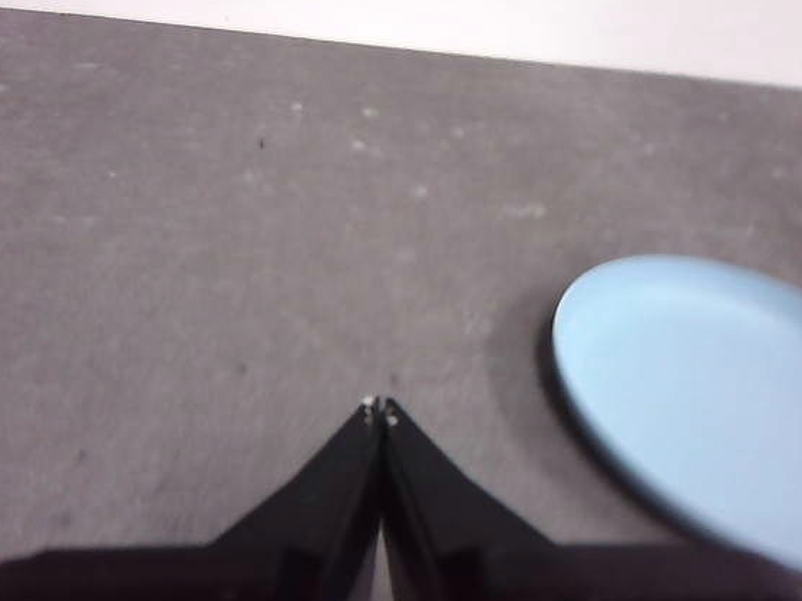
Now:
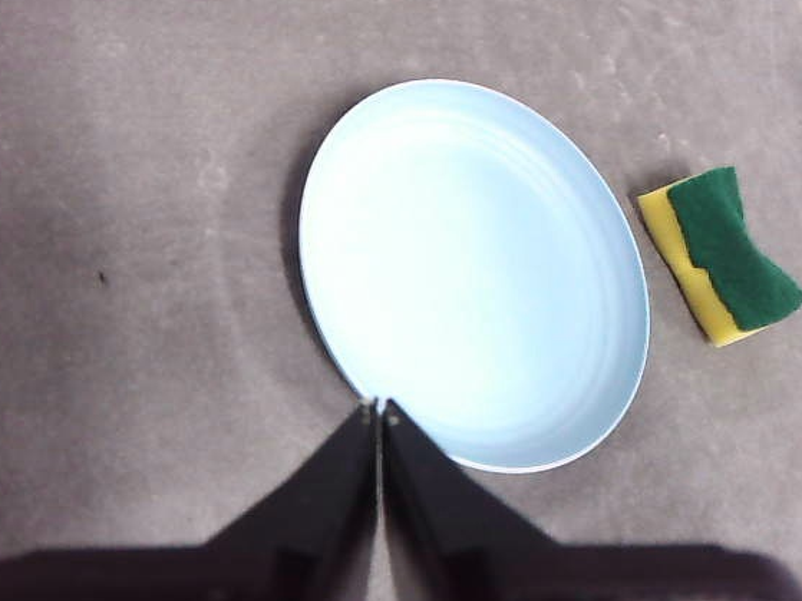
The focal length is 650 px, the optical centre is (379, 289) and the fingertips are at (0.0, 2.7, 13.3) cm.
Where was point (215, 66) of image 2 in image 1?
[478, 267]
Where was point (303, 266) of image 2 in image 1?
[565, 380]
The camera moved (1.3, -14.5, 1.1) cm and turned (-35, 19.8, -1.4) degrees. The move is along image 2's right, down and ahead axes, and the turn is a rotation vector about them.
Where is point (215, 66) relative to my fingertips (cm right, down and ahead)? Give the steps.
Match in image 1: (478, 267)
Lens distortion: small
Without the rotation = (478, 267) rotated by (35, -19.8, 1.4) degrees = (246, -207)
Disparity in y = -207 - 66 = -273 px
Pixels from centre = -207 - 289 = -496 px
Depth = (focal length * move down - pixels from centre * move ahead) / disparity = (650 * (-14.5) - (-496) * 1.1) / (-273) = (-9425 - (-545.6)) / (-273) = -8879.4 / (-273) = 32.5 cm
Right of the camera = (x - centre x) * depth / focal length = (215 - 379) * 32.5 / 650 = -8.2 cm
Down from the camera = (y - centre y) * depth / focal length = (66 - 289) * 32.5 / 650 = -11.2 cm
Offset = (right, down, depth) - fingertips = (-8.2, -11.2, 32.5) - (0.0, 2.7, 13.3) = (-8.2, -13.9, 19.2) cm
Between the fingers? no
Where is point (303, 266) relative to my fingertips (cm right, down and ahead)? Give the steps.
Match in image 1: (565, 380)
Lens distortion: small
Without the rotation = (565, 380) rotated by (35, -19.8, 1.4) degrees = (338, -40)
Disparity in y = -40 - 266 = -306 px
Pixels from centre = -40 - 289 = -329 px
Depth = (focal length * move down - pixels from centre * move ahead) / disparity = (650 * (-14.5) - (-329) * 1.1) / (-306) = (-9425 - (-361.9)) / (-306) = -9063.1 / (-306) = 29.6 cm
Right of the camera = (x - centre x) * depth / focal length = (303 - 379) * 29.6 / 650 = -3.5 cm
Down from the camera = (y - centre y) * depth / focal length = (266 - 289) * 29.6 / 650 = -1.0 cm
Offset = (right, down, depth) - fingertips = (-3.5, -1.0, 29.6) - (0.0, 2.7, 13.3) = (-3.5, -3.7, 16.3) cm
Between the fingers? no
